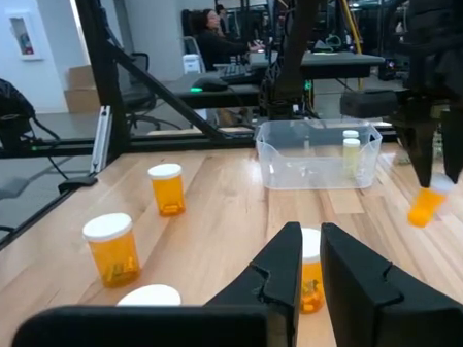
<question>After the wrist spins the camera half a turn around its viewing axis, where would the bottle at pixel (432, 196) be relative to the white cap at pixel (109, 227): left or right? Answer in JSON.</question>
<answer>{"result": "left"}</answer>
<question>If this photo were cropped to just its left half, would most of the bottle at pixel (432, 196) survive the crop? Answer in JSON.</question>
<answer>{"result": "no"}</answer>
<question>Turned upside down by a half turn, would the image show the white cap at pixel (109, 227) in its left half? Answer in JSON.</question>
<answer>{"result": "no"}</answer>
